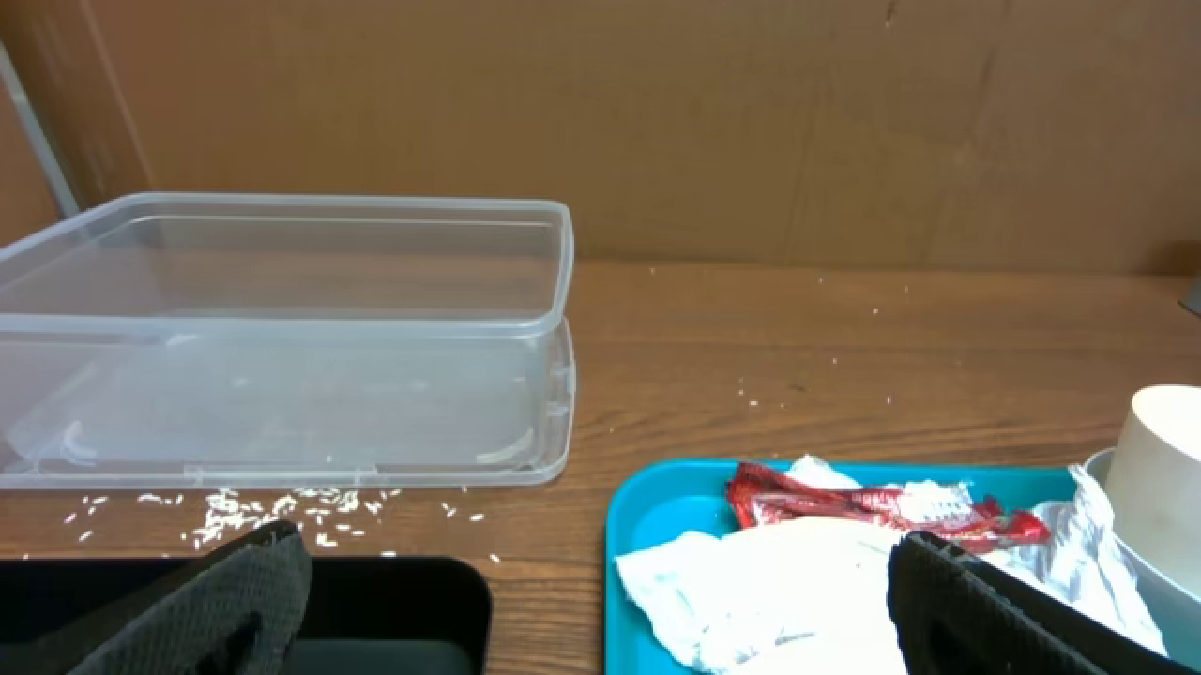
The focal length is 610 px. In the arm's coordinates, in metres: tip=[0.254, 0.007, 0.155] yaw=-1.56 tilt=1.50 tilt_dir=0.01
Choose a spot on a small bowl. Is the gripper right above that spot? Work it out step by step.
Small bowl: at (1160, 599)
Where the gripper would land: below the picture
Gap right in the picture ≈ 0.228 m
Gap up in the picture ≈ 0.093 m
Picture right, in the arm's axes = (cos(yaw), sin(yaw)) = (cos(-1.56), sin(-1.56)) = (0.011, -1.000)
Picture up, in the arm's axes = (-sin(yaw), cos(yaw)) = (1.000, 0.011)
Move = gap right × picture right + gap up × picture up = 0.228 × (0.011, -1.000) + 0.093 × (1.000, 0.011) = (0.096, -0.227) m
Goal = tip + move = (0.254, 0.007) + (0.096, -0.227) = (0.350, -0.220) m
Length of the move = √(0.096² + (-0.227)²) = 0.246 m
Lined up (within 0.02 m)? 0.246 ≥ 0.02, so no
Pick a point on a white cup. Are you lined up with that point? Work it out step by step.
White cup: at (1153, 480)
Where the gripper would land: below the picture
Gap right in the picture ≈ 0.230 m
Gap up in the picture ≈ 0.122 m
Picture right, in the arm's axes = (cos(yaw), sin(yaw)) = (cos(-1.56), sin(-1.56)) = (0.011, -1.000)
Picture up, in the arm's axes = (-sin(yaw), cos(yaw)) = (1.000, 0.011)
Move = gap right × picture right + gap up × picture up = 0.230 × (0.011, -1.000) + 0.122 × (1.000, 0.011) = (0.125, -0.229) m
Goal = tip + move = (0.254, 0.007) + (0.125, -0.229) = (0.379, -0.222) m
Length of the move = √(0.125² + (-0.229)²) = 0.261 m
Lined up (within 0.02 m)? 0.261 ≥ 0.02, so no
